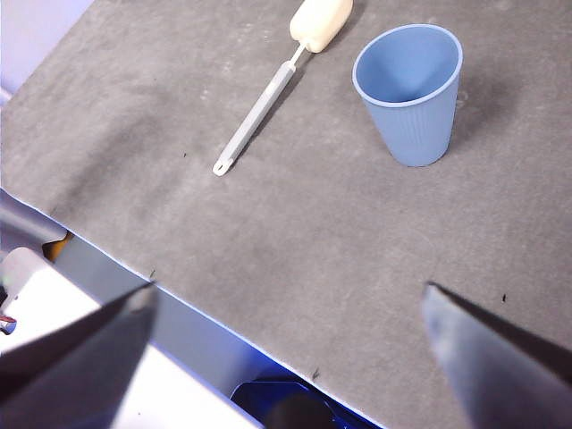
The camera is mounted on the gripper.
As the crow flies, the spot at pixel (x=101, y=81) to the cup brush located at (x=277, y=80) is 356mm.
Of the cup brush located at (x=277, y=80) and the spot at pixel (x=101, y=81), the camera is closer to the cup brush located at (x=277, y=80).
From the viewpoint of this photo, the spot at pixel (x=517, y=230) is 332mm away.
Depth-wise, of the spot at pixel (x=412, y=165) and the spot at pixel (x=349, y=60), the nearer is the spot at pixel (x=412, y=165).
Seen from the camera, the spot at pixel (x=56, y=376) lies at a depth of 82mm.
